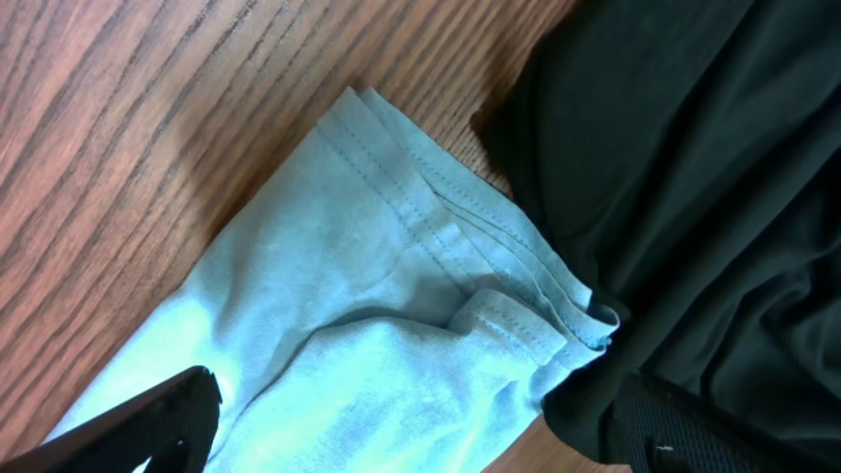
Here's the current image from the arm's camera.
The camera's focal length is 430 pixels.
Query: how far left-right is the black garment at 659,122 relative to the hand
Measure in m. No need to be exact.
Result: Right: 0.08 m.
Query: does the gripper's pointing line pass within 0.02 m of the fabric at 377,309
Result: No.
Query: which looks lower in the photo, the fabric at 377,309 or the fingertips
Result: The fingertips.
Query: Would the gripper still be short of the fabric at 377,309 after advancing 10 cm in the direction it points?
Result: No.
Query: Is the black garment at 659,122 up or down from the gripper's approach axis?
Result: Up.
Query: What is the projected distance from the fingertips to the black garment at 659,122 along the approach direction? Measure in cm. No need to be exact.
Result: About 8 cm.
